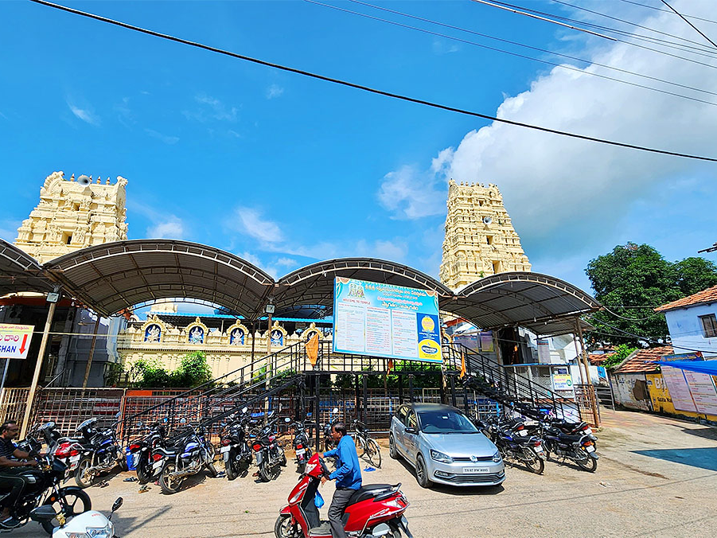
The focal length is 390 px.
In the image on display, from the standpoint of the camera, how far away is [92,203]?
28.0 m

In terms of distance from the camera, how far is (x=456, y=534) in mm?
5138

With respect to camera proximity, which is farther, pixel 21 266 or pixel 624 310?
pixel 624 310

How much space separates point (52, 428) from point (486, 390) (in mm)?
11741

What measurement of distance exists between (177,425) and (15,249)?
6495 mm

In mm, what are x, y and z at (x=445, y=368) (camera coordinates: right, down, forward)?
(2889, 3374, 13363)

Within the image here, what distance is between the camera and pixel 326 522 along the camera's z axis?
14.5 feet

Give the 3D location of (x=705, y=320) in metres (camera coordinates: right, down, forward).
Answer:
(15.03, 2.26, 17.98)

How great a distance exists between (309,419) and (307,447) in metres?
4.34

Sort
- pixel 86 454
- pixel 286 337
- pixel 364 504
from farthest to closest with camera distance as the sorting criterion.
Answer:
pixel 286 337 > pixel 86 454 > pixel 364 504

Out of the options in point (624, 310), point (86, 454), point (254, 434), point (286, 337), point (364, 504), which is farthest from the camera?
point (624, 310)

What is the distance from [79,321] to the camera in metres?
16.3

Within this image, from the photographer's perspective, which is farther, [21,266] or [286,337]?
[286,337]

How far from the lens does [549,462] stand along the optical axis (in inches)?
384

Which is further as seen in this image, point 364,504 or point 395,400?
point 395,400

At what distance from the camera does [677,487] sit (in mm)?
7677

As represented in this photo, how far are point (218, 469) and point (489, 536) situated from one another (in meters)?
5.94

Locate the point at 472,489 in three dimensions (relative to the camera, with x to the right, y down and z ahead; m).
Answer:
(2.06, 4.05, 7.27)

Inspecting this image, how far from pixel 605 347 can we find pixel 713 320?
1708 centimetres

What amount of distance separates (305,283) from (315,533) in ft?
31.7

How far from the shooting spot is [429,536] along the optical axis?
198 inches

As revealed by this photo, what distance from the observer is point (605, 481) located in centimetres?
800

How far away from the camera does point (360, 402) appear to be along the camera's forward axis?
1347cm
